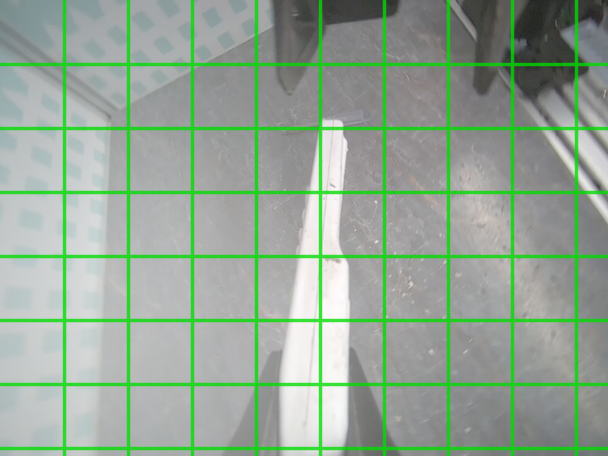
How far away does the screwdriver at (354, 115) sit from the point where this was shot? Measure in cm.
The depth is 38.8cm.
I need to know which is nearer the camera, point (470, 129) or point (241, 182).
Point (470, 129), by the look of it.
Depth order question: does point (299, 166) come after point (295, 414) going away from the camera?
yes
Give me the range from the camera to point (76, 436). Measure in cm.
40.3cm from the camera.
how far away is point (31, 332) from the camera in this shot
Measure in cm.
Roughly 39.1cm.
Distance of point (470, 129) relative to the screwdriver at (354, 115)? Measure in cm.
Around 16.1cm, point to point.
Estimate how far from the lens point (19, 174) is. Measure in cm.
Its depth is about 43.5cm.
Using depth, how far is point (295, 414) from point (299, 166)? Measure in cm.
I'd say 36.9cm.
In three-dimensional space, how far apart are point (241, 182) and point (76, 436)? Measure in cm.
Straight line: 43.6cm.
